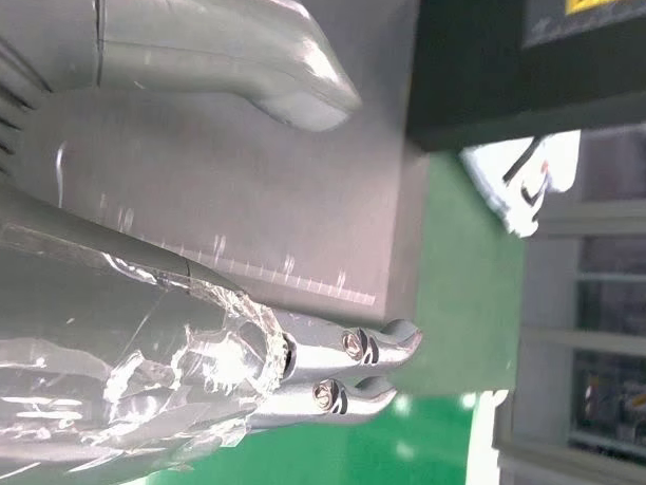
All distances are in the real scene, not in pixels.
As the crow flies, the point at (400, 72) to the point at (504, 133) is 8 centimetres.
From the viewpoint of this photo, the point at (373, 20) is 29 centimetres away.
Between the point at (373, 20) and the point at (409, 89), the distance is 5 centimetres.
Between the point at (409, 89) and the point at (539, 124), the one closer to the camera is the point at (539, 124).
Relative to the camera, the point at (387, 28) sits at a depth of 30 centimetres.
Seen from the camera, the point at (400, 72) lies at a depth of 31 centimetres.
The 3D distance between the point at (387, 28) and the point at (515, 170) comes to 22 centimetres.
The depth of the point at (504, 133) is 30 centimetres.
